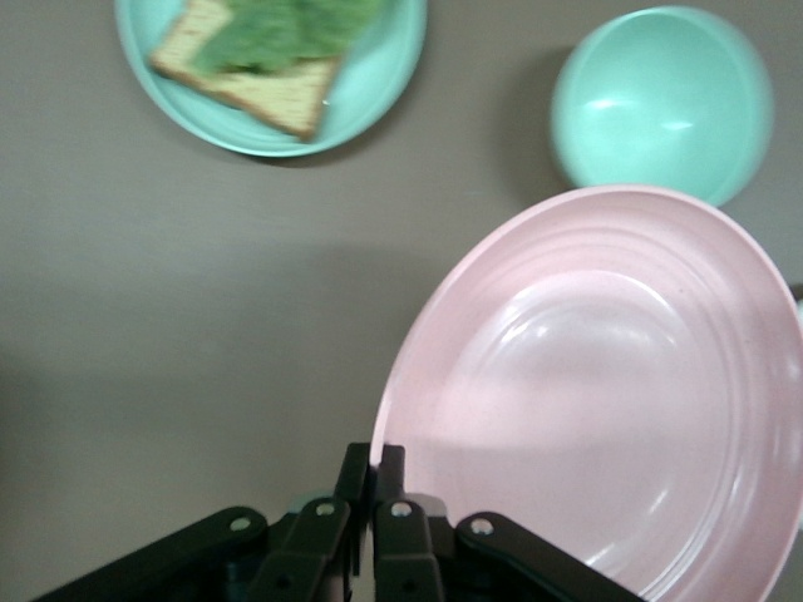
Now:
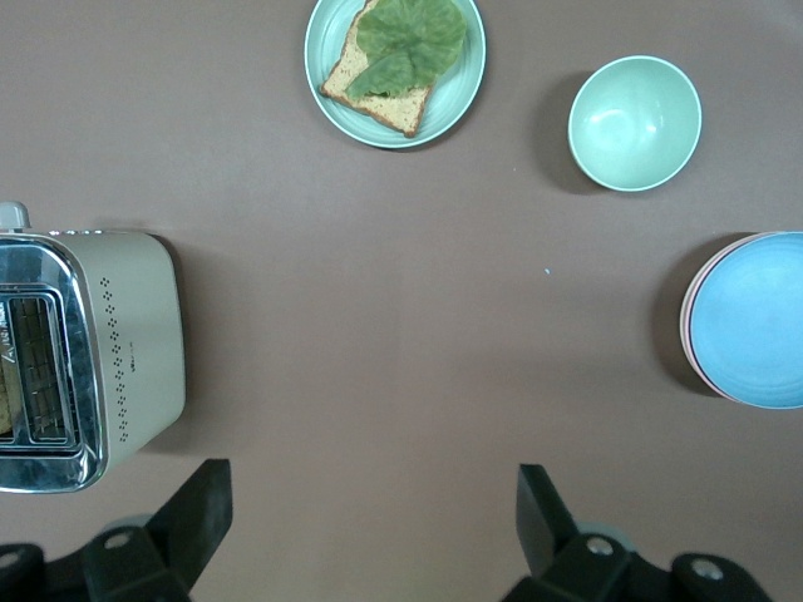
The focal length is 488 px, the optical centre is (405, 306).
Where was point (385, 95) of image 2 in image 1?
[259, 71]
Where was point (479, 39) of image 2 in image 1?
out of view
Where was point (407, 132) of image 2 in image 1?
[298, 132]
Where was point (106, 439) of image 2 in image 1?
out of view
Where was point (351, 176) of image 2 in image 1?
[212, 205]
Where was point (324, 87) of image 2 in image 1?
[159, 58]
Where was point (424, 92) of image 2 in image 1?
[324, 68]
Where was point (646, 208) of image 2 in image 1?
hidden
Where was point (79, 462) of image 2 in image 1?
out of view
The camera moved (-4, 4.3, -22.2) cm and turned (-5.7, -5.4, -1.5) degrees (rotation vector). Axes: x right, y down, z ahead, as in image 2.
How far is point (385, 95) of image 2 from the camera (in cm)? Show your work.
In image 1: (259, 71)
Lens distortion: small
With the camera's turn undone = (259, 71) rotated by (5.7, 5.4, 1.5) degrees = (308, 11)
Disparity in y = 11 − 95 = -84 px
Pixels from centre = 11 − 306 = -295 px
Depth = (focal length × move down − pixels from centre × move ahead) ÷ disparity = (488 × 4.3 − (-295) × (-22.2)) ÷ (-84) = (2098.4 − 6549) ÷ (-84) = -4450.6 ÷ (-84) = 53.0 cm
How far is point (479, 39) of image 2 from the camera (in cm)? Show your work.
In image 1: out of view, so can't triangulate
Depth by eye ≈ 52.6 cm
